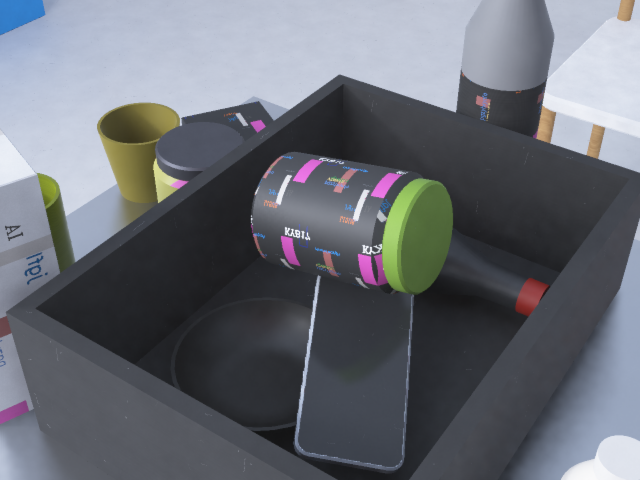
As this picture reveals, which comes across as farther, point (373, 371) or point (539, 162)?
point (539, 162)

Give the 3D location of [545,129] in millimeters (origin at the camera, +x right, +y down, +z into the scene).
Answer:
(421, -206, 1681)

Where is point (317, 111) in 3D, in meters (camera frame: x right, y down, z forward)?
(-0.002, -0.117, 0.818)

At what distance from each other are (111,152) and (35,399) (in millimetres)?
289

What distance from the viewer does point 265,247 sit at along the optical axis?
67.4 cm

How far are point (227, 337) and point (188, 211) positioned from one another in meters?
0.106

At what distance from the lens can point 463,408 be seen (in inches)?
20.93

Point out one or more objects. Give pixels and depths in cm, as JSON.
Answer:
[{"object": "phone", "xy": [356, 378], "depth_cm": 65.1}, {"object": "cup", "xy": [137, 156], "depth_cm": 84.8}]

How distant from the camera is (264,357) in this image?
2.360 ft

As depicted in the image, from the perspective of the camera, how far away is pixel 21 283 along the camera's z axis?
61.8 centimetres

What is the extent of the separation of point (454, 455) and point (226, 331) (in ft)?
0.889

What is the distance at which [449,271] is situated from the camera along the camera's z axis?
29.35 inches

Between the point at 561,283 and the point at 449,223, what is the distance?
0.094 metres

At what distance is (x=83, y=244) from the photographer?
842 mm

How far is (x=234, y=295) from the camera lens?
0.783m

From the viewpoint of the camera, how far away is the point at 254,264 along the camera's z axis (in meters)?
0.816

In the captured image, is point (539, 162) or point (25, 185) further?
point (539, 162)

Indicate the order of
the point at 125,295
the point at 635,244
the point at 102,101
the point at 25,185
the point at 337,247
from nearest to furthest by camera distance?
1. the point at 25,185
2. the point at 337,247
3. the point at 125,295
4. the point at 635,244
5. the point at 102,101
